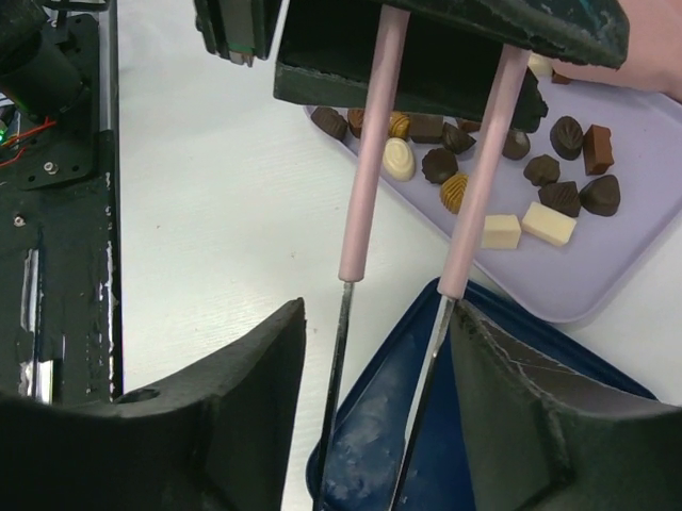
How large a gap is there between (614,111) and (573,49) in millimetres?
340

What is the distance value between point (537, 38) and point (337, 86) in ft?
0.18

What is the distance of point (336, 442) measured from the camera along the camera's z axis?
1.045ft

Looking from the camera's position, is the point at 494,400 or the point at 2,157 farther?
the point at 2,157

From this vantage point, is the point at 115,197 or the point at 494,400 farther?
the point at 115,197

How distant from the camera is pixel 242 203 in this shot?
1.311 feet

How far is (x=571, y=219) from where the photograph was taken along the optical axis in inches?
12.93

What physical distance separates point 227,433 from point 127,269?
0.36 m

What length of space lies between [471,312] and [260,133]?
13.35 inches

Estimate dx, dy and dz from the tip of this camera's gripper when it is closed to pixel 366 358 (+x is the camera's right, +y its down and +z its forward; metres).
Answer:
(0.007, 0.058, 0.188)

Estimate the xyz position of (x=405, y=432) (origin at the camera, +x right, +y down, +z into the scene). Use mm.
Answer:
(45, 122, 313)

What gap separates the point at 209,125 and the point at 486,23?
37.9cm

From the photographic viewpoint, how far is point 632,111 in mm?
369

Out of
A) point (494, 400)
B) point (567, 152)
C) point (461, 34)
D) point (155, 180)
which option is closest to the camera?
point (494, 400)

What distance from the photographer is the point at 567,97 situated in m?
0.38

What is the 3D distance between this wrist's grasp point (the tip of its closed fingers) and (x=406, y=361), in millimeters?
193

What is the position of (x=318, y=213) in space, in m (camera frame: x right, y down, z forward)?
(-0.018, -0.035, 0.384)

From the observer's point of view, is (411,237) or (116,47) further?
(116,47)

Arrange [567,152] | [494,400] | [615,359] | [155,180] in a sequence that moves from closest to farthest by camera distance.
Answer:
[494,400] → [615,359] → [567,152] → [155,180]

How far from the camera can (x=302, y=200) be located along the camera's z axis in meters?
0.39

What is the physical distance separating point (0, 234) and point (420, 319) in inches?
14.43

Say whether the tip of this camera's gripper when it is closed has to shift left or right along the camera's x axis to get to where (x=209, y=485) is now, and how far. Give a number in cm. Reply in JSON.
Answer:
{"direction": "left", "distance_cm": 3.0}

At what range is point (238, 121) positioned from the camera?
43.1 centimetres

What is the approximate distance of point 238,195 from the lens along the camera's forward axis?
40.3 centimetres

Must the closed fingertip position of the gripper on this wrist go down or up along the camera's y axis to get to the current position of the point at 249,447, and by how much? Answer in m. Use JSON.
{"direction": "down", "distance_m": 0.018}

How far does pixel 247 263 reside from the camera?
0.38m

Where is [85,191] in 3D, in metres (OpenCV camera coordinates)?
(-0.224, -0.057, 0.426)
